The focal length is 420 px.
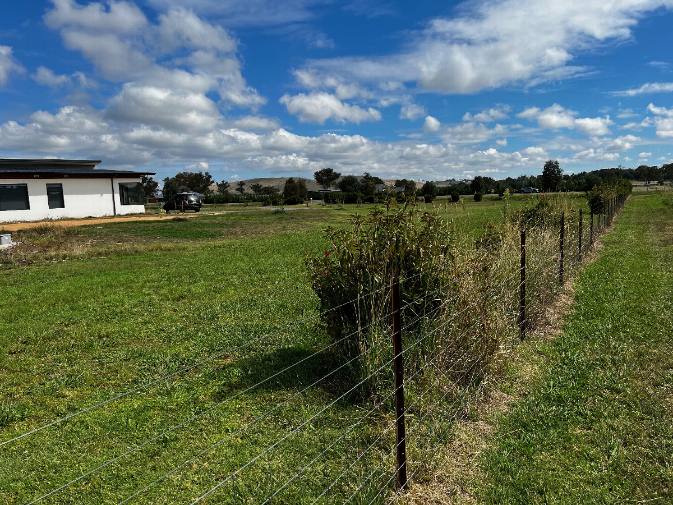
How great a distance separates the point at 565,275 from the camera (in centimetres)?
820

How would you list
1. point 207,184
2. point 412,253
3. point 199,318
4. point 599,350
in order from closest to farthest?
point 412,253
point 599,350
point 199,318
point 207,184

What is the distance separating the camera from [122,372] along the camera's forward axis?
460cm

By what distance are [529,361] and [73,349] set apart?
5.49m

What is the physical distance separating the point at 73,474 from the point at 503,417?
3371mm

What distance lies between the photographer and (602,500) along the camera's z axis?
268cm

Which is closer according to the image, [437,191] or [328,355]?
[328,355]

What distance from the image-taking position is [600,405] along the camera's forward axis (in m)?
3.78

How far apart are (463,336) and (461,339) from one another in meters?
0.06

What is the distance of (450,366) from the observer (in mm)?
3949

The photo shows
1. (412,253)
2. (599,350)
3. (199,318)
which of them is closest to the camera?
(412,253)

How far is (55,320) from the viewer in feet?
20.8

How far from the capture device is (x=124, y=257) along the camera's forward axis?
12.1m

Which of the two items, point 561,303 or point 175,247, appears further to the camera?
point 175,247

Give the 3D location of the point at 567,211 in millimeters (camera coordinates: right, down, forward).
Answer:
(5572, -982, 10148)

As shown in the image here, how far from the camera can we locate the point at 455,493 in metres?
2.74

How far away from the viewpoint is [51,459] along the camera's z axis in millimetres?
3158

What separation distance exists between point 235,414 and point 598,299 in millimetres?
6177

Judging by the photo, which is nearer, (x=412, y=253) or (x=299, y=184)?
(x=412, y=253)

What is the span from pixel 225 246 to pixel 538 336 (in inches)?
445

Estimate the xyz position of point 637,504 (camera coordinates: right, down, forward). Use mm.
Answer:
(1893, 1586, 2645)

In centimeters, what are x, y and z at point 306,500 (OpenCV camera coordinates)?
(-19, 155, 264)

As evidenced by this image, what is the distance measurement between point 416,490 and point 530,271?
4130 mm
